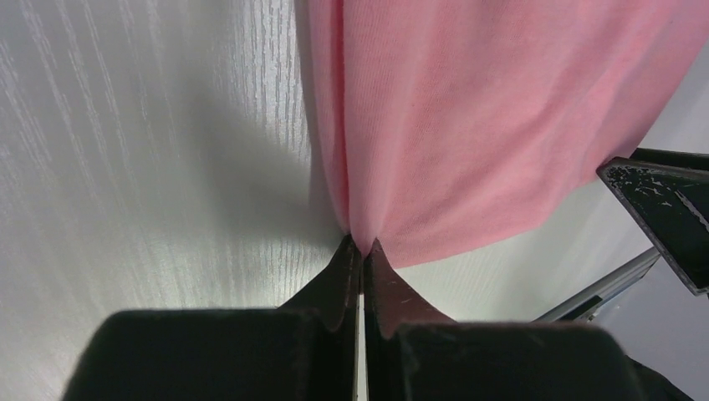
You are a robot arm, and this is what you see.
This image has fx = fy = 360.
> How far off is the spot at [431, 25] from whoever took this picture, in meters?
0.112 meters or so.
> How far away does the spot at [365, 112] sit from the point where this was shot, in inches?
Somewhere near 4.6 inches.
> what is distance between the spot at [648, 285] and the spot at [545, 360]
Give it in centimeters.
My estimate is 85.3 centimeters.
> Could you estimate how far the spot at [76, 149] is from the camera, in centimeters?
Somewhere near 8.1 centimeters.
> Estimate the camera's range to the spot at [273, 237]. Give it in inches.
I'd say 5.0 inches.
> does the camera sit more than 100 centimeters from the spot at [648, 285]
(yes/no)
No
